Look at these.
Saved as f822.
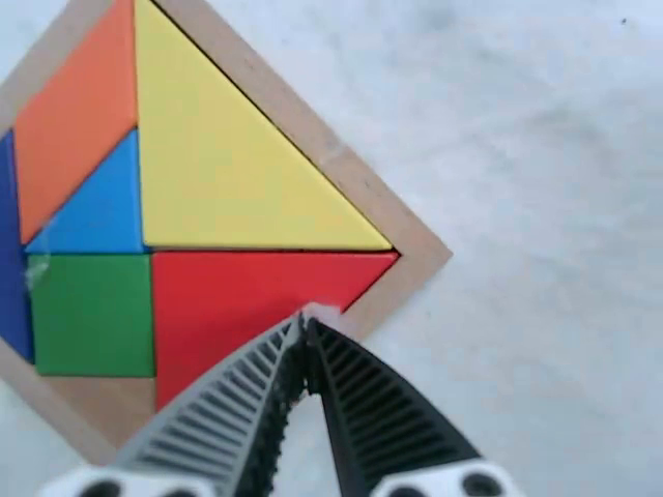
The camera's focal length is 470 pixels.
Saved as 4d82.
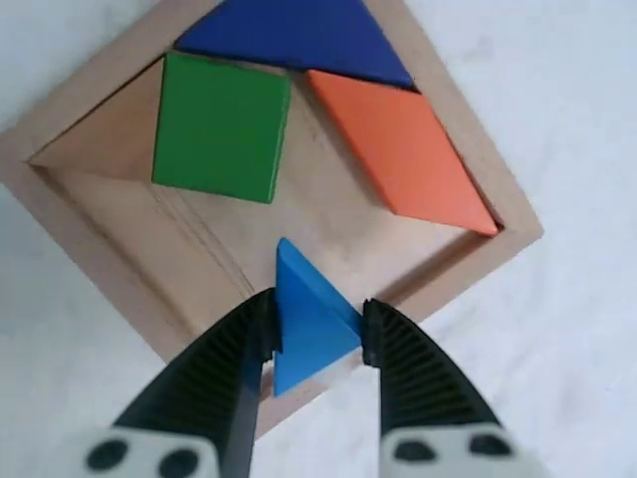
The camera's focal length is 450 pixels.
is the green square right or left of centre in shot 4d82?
left

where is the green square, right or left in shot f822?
left

